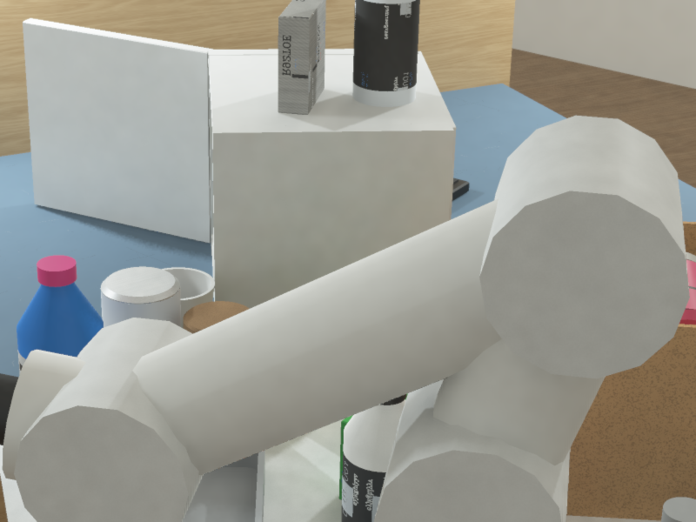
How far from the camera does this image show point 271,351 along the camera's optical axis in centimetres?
91.3

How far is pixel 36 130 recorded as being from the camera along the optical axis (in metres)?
1.716

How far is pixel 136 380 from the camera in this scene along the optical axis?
37.77 inches

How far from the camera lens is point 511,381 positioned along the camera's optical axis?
87.3 cm

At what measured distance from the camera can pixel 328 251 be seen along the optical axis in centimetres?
142.7

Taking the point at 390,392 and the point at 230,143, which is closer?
the point at 390,392

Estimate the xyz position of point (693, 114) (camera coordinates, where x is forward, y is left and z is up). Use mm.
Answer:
(4532, -1004, 426)

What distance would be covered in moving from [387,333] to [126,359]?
0.192m

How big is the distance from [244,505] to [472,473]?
0.379 meters

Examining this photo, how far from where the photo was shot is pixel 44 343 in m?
1.197

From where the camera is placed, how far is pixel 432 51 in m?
2.127

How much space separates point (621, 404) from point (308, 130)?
387 millimetres

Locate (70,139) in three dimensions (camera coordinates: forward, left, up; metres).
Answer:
(1.700, 0.302, 0.132)

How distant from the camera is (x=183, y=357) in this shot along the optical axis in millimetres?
949

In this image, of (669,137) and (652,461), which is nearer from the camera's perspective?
(652,461)

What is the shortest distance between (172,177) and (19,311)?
23.7 cm

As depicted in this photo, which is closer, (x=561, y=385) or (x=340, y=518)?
(x=561, y=385)
